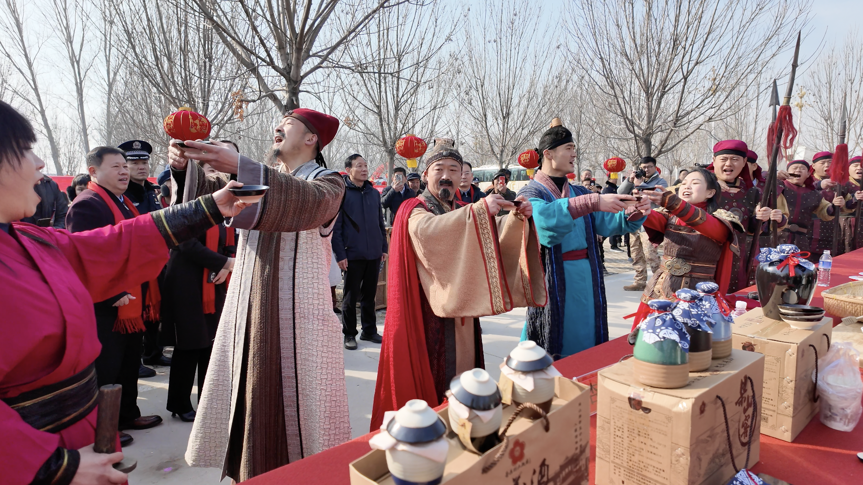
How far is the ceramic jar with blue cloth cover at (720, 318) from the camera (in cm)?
127.2
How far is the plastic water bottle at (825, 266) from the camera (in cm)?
325.0
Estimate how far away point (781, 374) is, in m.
1.389
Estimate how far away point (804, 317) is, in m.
1.550
